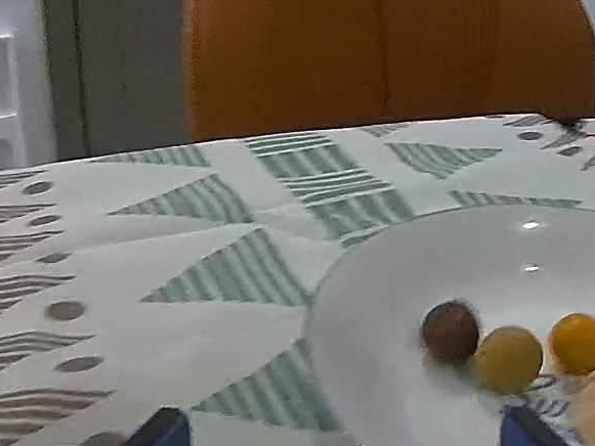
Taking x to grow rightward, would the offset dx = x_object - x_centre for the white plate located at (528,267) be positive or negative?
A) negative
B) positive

B) positive

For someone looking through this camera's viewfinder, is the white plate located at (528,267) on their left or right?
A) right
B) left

A) right

